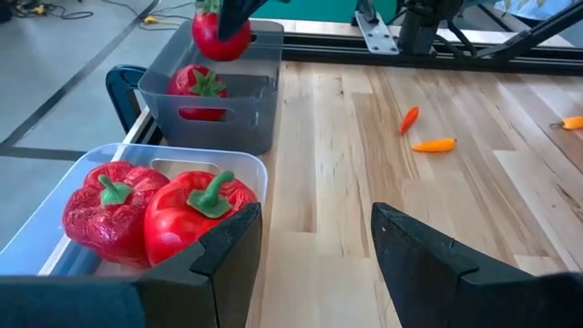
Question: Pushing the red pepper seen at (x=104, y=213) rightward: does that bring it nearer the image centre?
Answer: yes

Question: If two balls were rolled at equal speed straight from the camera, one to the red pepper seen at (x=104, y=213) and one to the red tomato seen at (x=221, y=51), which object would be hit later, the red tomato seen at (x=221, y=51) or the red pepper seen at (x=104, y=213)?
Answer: the red tomato

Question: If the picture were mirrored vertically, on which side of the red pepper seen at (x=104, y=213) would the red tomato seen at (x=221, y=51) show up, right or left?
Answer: right

